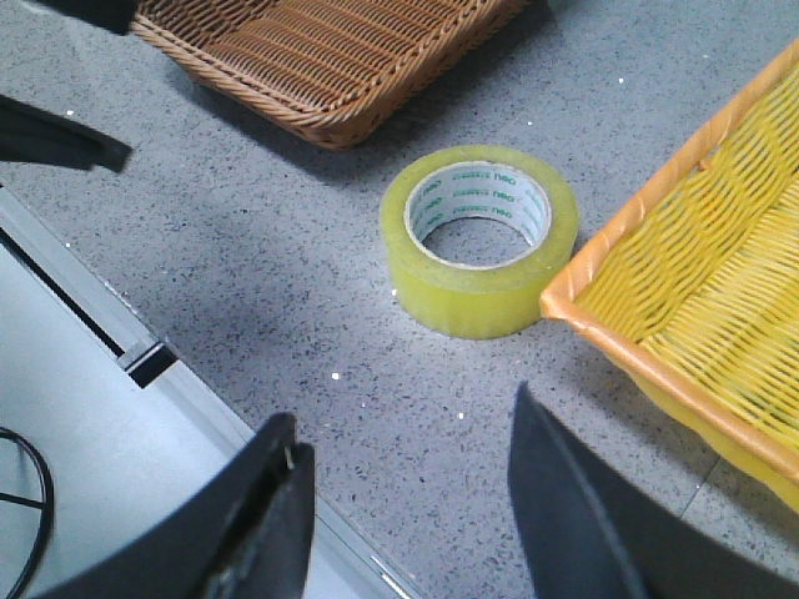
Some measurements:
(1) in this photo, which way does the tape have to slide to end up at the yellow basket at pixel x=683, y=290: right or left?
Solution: right
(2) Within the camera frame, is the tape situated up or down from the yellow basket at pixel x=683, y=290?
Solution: up
